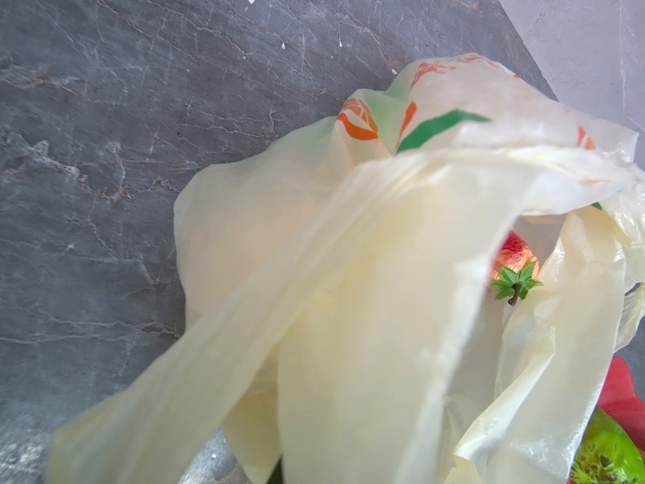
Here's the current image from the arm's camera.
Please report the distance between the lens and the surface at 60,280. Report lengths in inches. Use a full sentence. The distance from the camera to the surface at 60,280 is 4.6in.
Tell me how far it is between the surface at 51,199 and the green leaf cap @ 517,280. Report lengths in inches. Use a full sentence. The green leaf cap @ 517,280 lies at a distance from the surface at 51,199 of about 11.9in.
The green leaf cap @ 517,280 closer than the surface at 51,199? no
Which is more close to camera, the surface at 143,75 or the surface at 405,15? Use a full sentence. The surface at 143,75 and the surface at 405,15 differ in depth, and the closer of them is the surface at 143,75.
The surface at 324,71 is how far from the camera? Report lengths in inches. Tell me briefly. The surface at 324,71 sits 7.9in from the camera.
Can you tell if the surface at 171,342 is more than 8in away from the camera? no
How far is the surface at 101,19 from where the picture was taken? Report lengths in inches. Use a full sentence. Relative to the camera, the surface at 101,19 sits at a depth of 5.2in.
